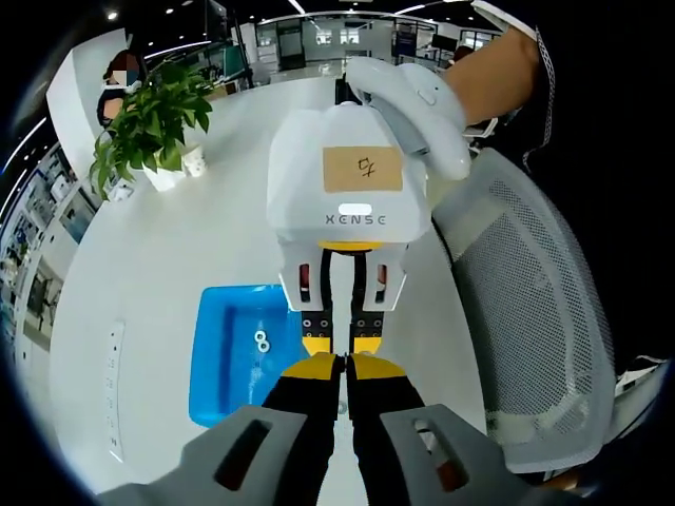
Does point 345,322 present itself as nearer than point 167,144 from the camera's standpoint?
Yes

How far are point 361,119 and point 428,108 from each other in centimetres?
2.4

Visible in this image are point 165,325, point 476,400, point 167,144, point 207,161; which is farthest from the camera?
point 207,161

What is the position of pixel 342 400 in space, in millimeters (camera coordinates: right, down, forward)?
(0, 161, 208)

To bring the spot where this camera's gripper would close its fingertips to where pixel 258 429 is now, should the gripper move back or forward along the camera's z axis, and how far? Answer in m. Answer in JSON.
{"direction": "back", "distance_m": 0.068}

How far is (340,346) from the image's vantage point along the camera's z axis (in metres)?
0.247

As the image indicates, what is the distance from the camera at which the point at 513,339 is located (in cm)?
20.6

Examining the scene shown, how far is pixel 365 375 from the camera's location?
0.082m

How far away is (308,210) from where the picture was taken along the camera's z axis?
0.071 m

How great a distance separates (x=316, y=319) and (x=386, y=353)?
0.134 m

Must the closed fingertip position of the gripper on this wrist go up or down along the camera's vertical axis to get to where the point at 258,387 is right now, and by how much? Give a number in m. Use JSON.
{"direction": "down", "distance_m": 0.097}

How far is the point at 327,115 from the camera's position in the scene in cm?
7.0

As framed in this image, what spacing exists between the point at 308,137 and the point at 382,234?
43mm

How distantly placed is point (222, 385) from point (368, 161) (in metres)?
0.285

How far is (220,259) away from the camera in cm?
32.4

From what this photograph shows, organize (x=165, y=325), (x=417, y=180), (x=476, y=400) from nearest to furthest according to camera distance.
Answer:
(x=417, y=180) → (x=476, y=400) → (x=165, y=325)

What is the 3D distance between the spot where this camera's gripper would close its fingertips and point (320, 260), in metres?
0.063

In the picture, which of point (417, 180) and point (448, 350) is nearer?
point (417, 180)

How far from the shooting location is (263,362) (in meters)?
0.232

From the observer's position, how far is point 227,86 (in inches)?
79.05

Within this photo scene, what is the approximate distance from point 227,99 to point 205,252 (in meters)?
1.363

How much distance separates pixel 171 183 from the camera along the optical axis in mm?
465

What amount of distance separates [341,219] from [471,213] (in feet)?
1.060

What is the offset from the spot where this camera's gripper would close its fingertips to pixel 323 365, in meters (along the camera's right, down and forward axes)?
(-0.012, -0.005, -0.018)

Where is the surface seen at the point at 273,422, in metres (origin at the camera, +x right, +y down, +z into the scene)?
(-0.020, 0.048, 0.048)

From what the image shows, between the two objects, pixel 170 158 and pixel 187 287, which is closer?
pixel 187 287

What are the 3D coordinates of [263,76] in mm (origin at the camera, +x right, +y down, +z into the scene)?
(-1169, -2642, 2372)
